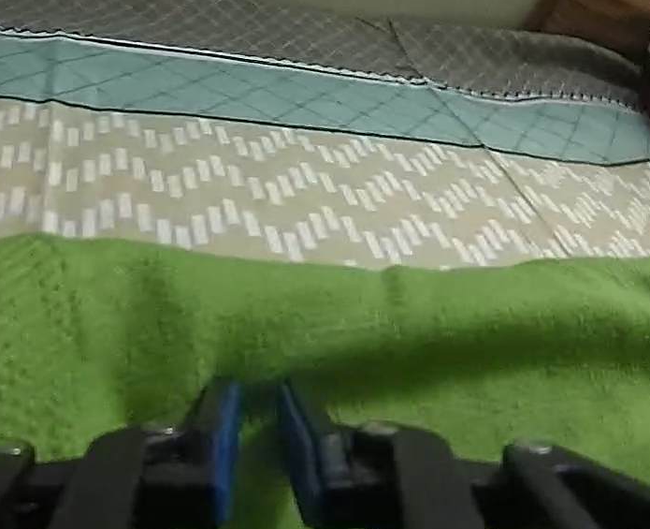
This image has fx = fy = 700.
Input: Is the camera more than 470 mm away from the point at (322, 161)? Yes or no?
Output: No.
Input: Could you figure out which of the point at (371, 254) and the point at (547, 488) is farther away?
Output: The point at (371, 254).
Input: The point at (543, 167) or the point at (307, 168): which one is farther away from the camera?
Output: The point at (543, 167).
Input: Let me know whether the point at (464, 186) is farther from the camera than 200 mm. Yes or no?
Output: Yes.
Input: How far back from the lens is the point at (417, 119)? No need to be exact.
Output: 373 mm.
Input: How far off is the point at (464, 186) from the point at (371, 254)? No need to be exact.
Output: 86 mm.
